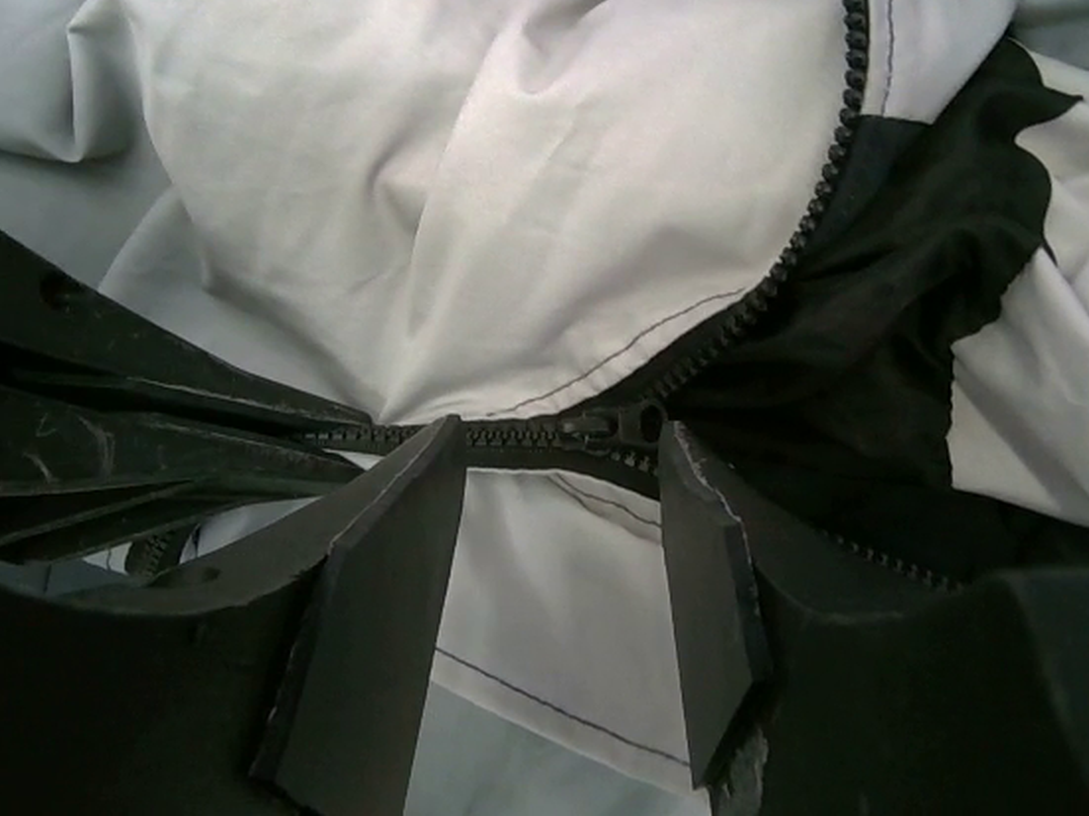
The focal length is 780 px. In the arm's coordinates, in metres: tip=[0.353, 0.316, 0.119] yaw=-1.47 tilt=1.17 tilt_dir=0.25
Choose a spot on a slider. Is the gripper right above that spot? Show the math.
Slider: pixel (623, 425)
Where the gripper would land: (600, 454)
Offset right in the image ≈ 0.006 m
Offset up in the image ≈ 0.005 m
Image right, in the arm's axes = (cos(yaw), sin(yaw)) = (cos(-1.47), sin(-1.47)) = (0.101, -0.995)
Image up, in the arm's axes = (-sin(yaw), cos(yaw)) = (0.995, 0.101)
Move = offset right × image right + offset up × image up = 0.006 × (0.101, -0.995) + 0.005 × (0.995, 0.101) = (0.006, -0.005) m
Target = tip + move = (0.353, 0.316) + (0.006, -0.005) = (0.359, 0.311) m
Length of the move = √(0.006² + (-0.005)²) = 0.008 m
Lined up (within 0.02 m)? 0.008 < 0.02, so yes
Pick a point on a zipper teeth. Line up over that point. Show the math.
Zipper teeth: pixel (831, 163)
Where the gripper would land: (600, 454)
Offset right in the image ≈ 0.053 m
Offset up in the image ≈ 0.049 m
Image right, in the arm's axes = (cos(yaw), sin(yaw)) = (cos(-1.47), sin(-1.47)) = (0.101, -0.995)
Image up, in the arm's axes = (-sin(yaw), cos(yaw)) = (0.995, 0.101)
Move = offset right × image right + offset up × image up = 0.053 × (0.101, -0.995) + 0.049 × (0.995, 0.101) = (0.054, -0.048) m
Target = tip + move = (0.353, 0.316) + (0.054, -0.048) = (0.407, 0.268) m
Length of the move = √(0.054² + (-0.048)²) = 0.072 m
Lined up before the move (within 0.02 m)? 0.072 ≥ 0.02, so no
